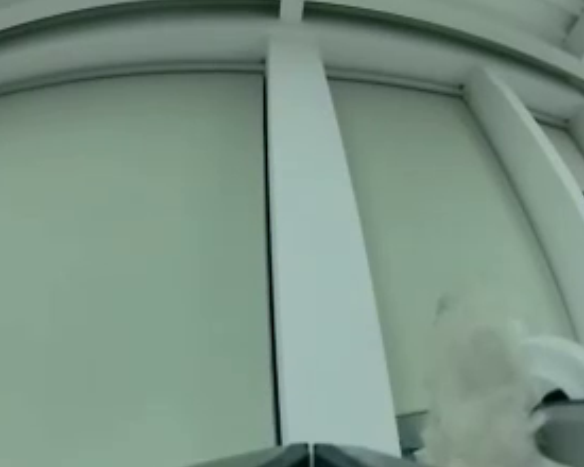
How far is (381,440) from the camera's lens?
48.5cm

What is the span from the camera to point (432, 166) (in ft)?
3.854

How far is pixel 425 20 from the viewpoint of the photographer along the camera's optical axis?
1.189 meters

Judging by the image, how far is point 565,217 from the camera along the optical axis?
0.933 meters

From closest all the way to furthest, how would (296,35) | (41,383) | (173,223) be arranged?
(41,383) → (173,223) → (296,35)

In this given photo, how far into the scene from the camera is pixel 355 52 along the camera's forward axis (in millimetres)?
1319

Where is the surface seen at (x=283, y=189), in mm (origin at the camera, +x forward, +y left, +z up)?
(809, 22, 109)

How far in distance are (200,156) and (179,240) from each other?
1.127 ft

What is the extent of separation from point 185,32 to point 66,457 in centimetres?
153.4

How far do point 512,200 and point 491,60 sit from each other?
28.58 inches

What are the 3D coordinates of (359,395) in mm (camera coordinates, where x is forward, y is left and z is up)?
(533, -124, -299)

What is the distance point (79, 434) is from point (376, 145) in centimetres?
128.6

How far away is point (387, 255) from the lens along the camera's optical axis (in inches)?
35.82

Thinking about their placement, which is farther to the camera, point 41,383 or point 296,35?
point 296,35

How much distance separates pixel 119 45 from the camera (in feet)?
4.234

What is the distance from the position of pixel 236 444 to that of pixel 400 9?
1.593 m

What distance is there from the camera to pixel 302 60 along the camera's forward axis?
1236 mm

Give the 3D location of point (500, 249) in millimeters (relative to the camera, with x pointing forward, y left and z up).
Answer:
(975, -712, -36)

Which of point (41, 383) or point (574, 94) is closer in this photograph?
point (41, 383)

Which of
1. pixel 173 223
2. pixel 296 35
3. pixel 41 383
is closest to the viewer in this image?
pixel 41 383

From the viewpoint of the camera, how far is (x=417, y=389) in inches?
26.74

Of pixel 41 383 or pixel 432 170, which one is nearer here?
pixel 41 383

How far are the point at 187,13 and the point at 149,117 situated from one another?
534mm
